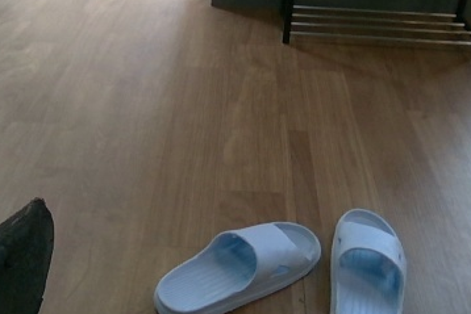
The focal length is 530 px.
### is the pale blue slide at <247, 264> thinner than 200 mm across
yep

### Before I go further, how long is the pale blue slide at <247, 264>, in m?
0.237 m

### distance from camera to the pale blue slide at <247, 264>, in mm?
677 mm

